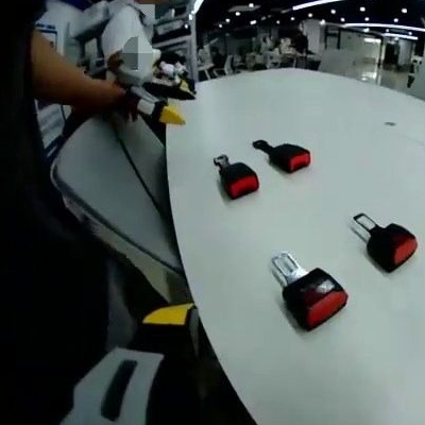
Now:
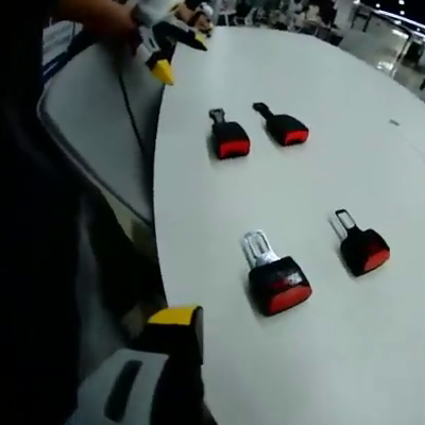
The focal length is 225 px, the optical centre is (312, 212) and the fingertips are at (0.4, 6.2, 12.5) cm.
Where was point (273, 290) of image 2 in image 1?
[308, 302]
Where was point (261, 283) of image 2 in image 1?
[296, 298]
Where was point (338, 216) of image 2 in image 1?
[357, 221]
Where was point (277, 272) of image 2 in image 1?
[309, 285]
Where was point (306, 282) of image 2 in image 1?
[339, 287]
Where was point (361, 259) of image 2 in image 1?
[390, 254]
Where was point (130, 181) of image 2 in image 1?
[154, 237]
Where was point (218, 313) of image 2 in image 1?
[260, 336]
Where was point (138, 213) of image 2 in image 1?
[168, 263]
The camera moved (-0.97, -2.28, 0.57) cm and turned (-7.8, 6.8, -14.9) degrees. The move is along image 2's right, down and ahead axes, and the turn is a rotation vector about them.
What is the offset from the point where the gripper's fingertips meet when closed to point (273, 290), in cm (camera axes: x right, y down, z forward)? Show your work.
Match in image 1: (308, 302)
Lens distortion: small
With the camera's turn undone = (308, 302) rotated by (7.8, -6.8, 14.9) degrees = (264, 262)
Disparity in y = 262 - 290 = -28 px
Pixels from centre = 262 - 212 = 50 px
Depth = (focal length × move down - pixels from centre × move ahead) / disparity = (225 × (-2.28) - 50 × 0.57) / (-28) = (-513 - 28.5) / (-28) = -541.5 / (-28) = 19.3 cm
Right of the camera ≈ -3.5 cm
Down from the camera ≈ 7.1 cm
From the fingertips = (right, down, depth) - fingertips = (-3.5, 7.1, 19.3) - (0.4, 6.2, 12.5) = (-3.9, 0.9, 6.8) cm
If I closed now, would that point be between the fingertips? no
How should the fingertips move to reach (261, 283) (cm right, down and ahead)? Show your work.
Match in image 1: (296, 298)
Lens distortion: small
With the camera's turn undone = (296, 298) rotated by (7.8, -6.8, 14.9) degrees = (253, 256)
Disparity in y = 256 - 283 = -27 px
Pixels from centre = 256 - 212 = 44 px
Depth = (focal length × move down - pixels from centre × move ahead) / disparity = (225 × (-2.28) - 44 × 0.57) / (-27) = (-513 - 25.08) / (-27) = -538.08 / (-27) = 19.9 cm
Right of the camera ≈ -4.7 cm
Down from the camera ≈ 6.6 cm
From the fingertips = (right, down, depth) - fingertips = (-4.7, 6.6, 19.9) - (0.4, 6.2, 12.5) = (-5.1, 0.4, 7.4) cm
If I closed now, would that point be between the fingertips? no
